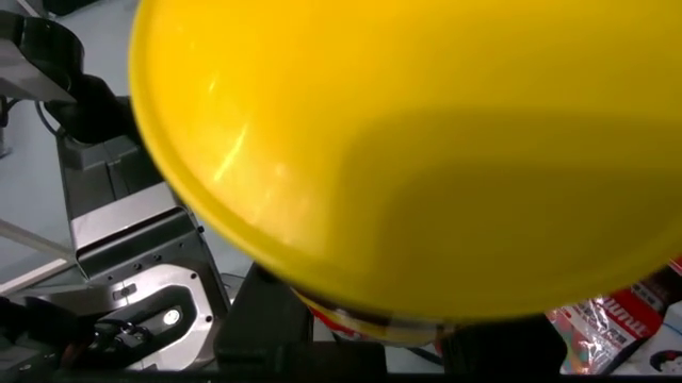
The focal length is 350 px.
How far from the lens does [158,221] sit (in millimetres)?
464

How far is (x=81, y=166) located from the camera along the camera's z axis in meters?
0.498

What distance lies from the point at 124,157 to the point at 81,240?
0.423ft

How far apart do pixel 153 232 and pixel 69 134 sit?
0.200 metres

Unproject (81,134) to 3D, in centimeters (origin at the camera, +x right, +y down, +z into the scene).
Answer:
(-36.7, -8.3, 50.0)

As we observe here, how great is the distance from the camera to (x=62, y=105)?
1.517ft

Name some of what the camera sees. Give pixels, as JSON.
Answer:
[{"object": "yellow lid", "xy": [405, 149]}]

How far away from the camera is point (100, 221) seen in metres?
0.456

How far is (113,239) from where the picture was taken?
448 mm

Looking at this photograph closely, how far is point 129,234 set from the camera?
1.488ft

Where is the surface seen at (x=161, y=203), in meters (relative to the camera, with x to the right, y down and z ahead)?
(-0.238, 0.015, 0.471)

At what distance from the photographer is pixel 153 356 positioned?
0.424 m

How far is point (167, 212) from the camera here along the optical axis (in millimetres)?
469

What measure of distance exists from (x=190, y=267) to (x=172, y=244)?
4.2 centimetres

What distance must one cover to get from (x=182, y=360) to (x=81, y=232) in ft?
0.685
